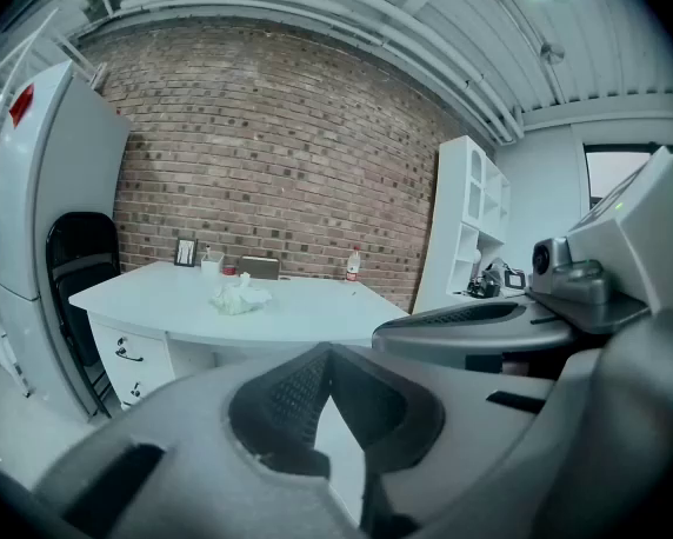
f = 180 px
| camera distance the point at (186, 135) minus the point at (331, 376) (inches) | 19.8 |
| sensor-to-point at (171, 305) distance (inches) | 16.2 |
| deeper object, the point at (299, 171) vs the point at (246, 288) | point at (299, 171) |
| extra depth of the point at (348, 113) over the point at (211, 187) (inches) | 6.2 |
| 3D dist the point at (331, 376) to the point at (348, 113) (inches) | 52.2 |
| distance between the point at (171, 305) and the point at (211, 187) (inches) | 25.3 |
